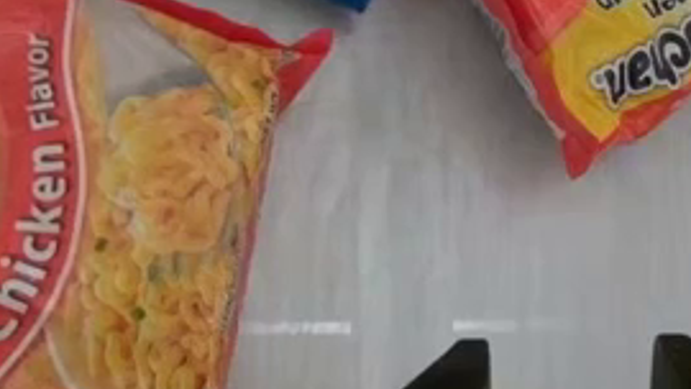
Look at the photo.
- Judging from the image, how far is the surface at 275,83 from the surface at 687,229? [inches]
- 5.7 inches or so.
- How far from the camera would you say the surface at 88,287 is? [inches]
- Depth: 7.6 inches.
- Camera distance of the surface at 369,126? [inches]
- It's 9.9 inches away.
- From the camera's viewpoint, is the surface at 275,83 closer in than the surface at 687,229? True or false?
- true
- How far away from the viewer does the surface at 70,231 sit? [inches]
- 7.7 inches.
- what is distance between the surface at 88,287 and the surface at 70,231
[inches]
- About 0.5 inches apart.
- Estimate how far from the lens the surface at 479,29 is. [inches]
- Looks like 10.5 inches.
